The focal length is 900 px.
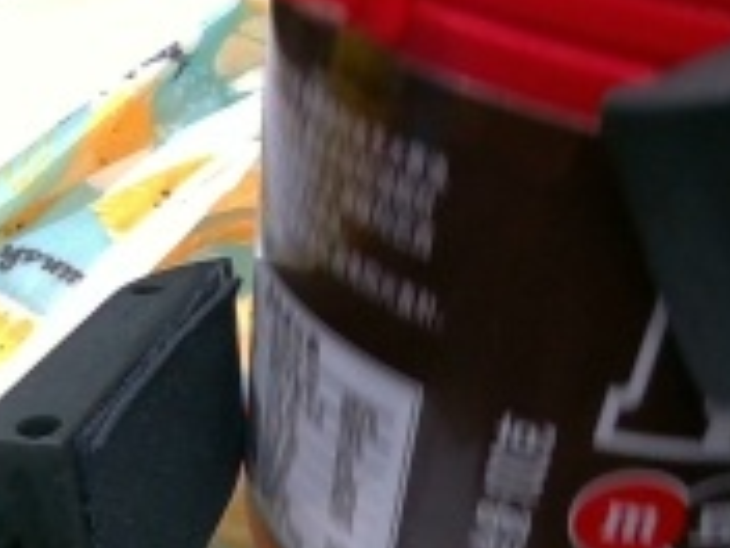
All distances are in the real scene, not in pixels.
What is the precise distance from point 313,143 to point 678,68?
0.025 m

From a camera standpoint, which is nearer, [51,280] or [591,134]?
[591,134]

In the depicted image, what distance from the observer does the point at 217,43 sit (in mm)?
224

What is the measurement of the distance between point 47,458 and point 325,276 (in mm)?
29

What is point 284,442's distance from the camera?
7.5 cm

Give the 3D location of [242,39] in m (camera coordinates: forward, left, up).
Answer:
(0.229, 0.029, 0.057)

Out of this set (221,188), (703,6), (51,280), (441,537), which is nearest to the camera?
(703,6)

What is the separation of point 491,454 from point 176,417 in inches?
1.71

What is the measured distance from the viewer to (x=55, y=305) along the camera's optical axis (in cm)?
14.1

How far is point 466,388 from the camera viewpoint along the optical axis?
60mm

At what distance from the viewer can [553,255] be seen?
5.3 centimetres

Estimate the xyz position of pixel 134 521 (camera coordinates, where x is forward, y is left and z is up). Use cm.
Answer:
(8.7, 2.1, -2.3)

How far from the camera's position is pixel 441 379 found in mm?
60

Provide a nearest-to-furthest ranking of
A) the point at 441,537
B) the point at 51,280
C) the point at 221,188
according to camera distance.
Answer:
the point at 441,537 → the point at 51,280 → the point at 221,188

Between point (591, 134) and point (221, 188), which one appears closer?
point (591, 134)

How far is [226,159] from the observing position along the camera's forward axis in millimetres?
196

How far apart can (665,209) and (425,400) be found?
0.024 m

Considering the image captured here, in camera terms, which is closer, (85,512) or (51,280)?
(85,512)

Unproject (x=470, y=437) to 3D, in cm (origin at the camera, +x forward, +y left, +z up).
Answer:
(6.1, -0.7, -1.1)

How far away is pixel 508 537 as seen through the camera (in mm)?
64

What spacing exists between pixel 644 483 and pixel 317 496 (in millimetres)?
26

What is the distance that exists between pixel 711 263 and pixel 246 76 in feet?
0.654

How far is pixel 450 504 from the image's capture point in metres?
0.065
